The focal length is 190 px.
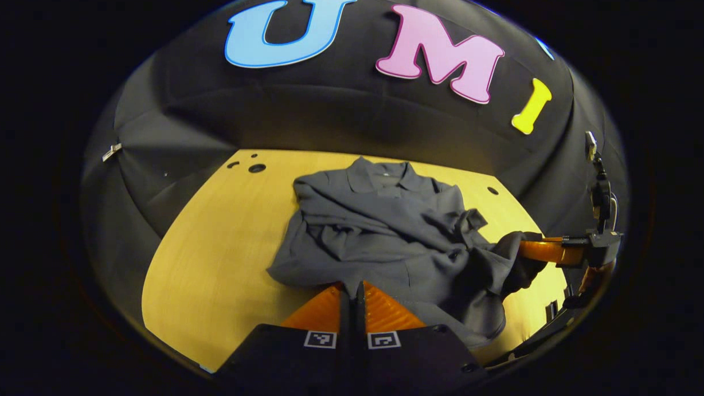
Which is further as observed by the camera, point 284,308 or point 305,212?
point 305,212

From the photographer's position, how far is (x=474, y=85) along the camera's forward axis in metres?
0.320

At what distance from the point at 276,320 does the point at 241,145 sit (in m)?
0.610

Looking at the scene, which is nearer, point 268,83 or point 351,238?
point 351,238

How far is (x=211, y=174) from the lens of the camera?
540 mm

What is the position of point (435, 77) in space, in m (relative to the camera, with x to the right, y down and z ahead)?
(0.210, -0.348, 0.332)

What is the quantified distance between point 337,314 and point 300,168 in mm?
482

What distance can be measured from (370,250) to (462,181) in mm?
471

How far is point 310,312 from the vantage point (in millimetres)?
91

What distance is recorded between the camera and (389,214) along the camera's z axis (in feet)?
1.089

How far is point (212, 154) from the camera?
1.685 ft

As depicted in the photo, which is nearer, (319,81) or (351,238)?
(351,238)

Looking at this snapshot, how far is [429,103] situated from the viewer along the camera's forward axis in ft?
1.327

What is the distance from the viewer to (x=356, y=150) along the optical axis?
0.581 m

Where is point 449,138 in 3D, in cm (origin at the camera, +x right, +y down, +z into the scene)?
(31.2, -21.7, 50.2)

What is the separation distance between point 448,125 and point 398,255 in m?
0.457

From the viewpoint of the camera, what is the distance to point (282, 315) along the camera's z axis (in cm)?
19.3

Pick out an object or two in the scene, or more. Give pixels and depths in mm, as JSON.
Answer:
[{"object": "dark grey polo shirt", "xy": [377, 233], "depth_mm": 302}, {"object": "yellow wooden table", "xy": [217, 250], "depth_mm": 260}]
